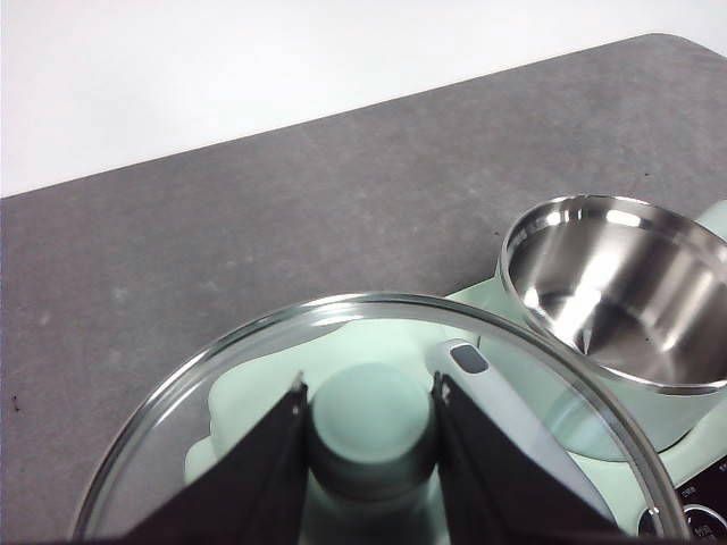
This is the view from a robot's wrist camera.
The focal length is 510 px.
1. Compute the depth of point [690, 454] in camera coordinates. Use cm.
32.8 cm.
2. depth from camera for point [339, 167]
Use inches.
24.2 in.
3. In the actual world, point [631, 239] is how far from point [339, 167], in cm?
34.5 cm.
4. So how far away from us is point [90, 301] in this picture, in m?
0.466 m.
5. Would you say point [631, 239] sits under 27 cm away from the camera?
No.
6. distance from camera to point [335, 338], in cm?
18.3 cm.
